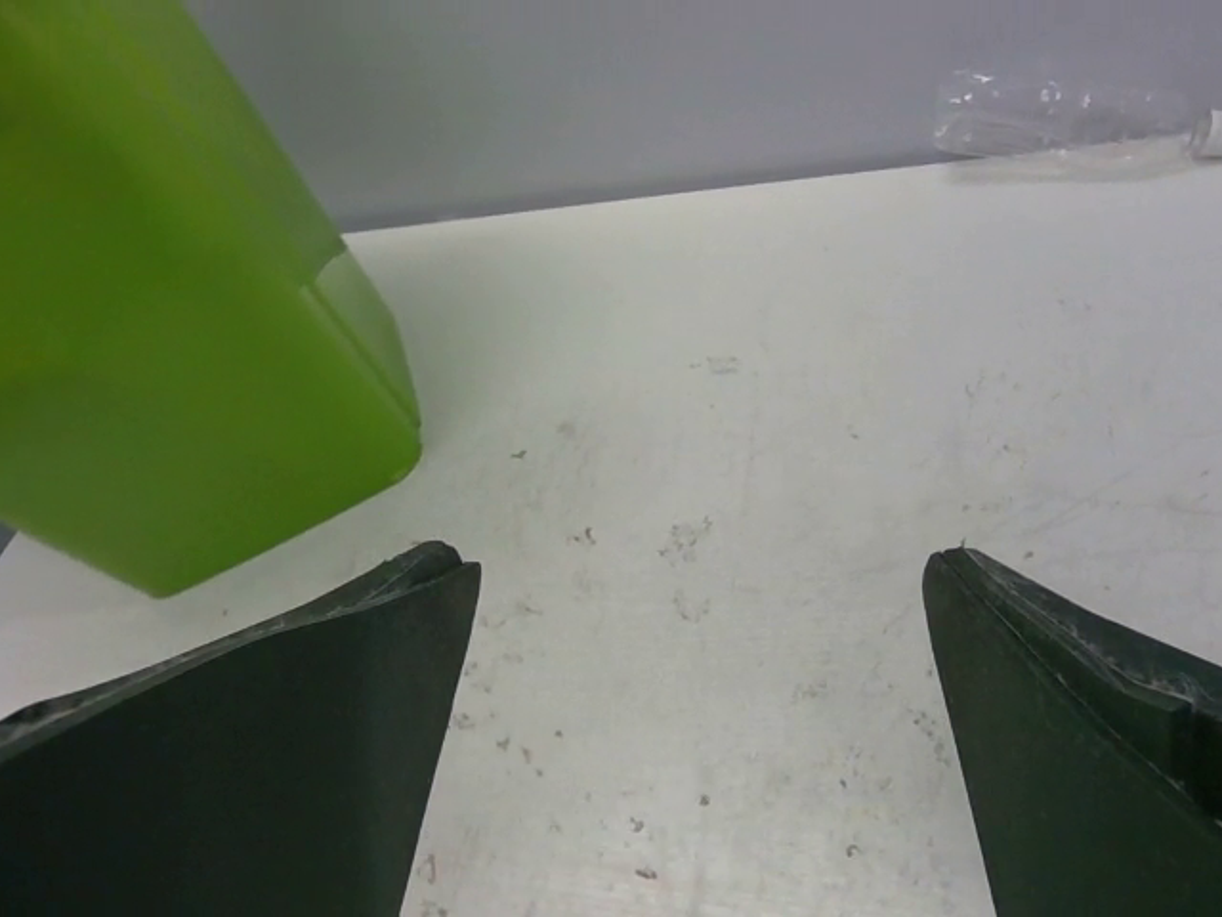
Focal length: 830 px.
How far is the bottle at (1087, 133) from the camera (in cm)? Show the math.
True size: about 6.2 cm
Edges: (1083, 173), (1092, 85)
Apparent size = sqrt((1092 - 1083)^2 + (173 - 85)^2) = 88 px
Depth = focal length * true size / apparent size = 830 * 6.2 / 88 = 58.5 cm
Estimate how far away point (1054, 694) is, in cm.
9.5
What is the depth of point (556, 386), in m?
0.627
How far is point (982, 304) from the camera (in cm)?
57.5
